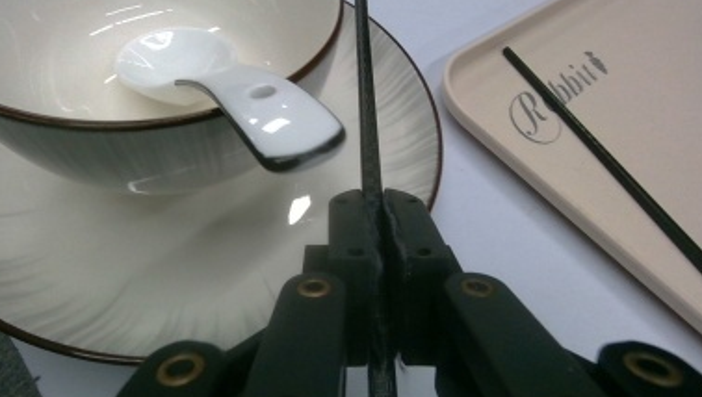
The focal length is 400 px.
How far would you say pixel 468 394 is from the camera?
64 mm

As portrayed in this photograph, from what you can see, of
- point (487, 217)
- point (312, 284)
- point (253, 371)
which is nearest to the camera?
point (253, 371)

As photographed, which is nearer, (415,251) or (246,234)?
(415,251)

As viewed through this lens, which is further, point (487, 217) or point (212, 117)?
point (487, 217)

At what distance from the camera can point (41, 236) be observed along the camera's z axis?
0.133 meters

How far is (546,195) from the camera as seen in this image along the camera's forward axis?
18.9 cm

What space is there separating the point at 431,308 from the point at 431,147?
0.088 m

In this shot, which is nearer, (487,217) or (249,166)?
(249,166)

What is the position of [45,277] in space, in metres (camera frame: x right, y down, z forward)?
(-0.097, 0.025, 0.122)

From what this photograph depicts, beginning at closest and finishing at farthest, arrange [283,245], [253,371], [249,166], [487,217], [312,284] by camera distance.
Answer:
1. [253,371]
2. [312,284]
3. [249,166]
4. [283,245]
5. [487,217]

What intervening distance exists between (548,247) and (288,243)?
11.5 centimetres

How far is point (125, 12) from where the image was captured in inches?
5.82

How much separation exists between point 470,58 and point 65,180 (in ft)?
0.672

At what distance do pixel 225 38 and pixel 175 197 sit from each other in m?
0.066

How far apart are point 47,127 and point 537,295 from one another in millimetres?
174

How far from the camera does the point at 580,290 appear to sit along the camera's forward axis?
173 millimetres

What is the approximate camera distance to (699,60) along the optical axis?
0.281m

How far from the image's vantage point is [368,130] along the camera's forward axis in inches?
4.78

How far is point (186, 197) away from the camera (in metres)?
0.153

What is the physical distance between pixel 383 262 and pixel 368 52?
0.084 m

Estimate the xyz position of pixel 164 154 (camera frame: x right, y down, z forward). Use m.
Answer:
(-0.045, -0.011, 0.096)

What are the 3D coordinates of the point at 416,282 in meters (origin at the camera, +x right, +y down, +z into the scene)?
(0.013, 0.016, 0.078)

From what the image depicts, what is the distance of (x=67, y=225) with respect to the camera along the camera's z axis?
138 millimetres
